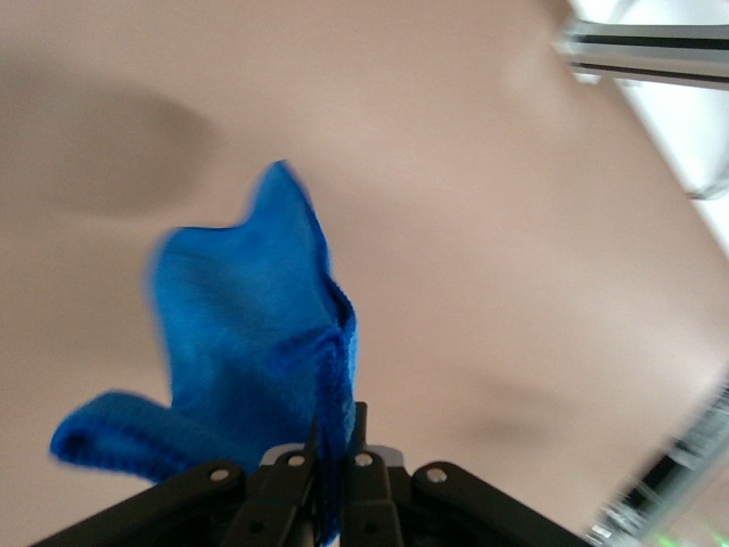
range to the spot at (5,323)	15 inches.
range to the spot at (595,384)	34 inches.
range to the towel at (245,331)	12 inches.
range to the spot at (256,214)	11 inches.
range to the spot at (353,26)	16 inches.
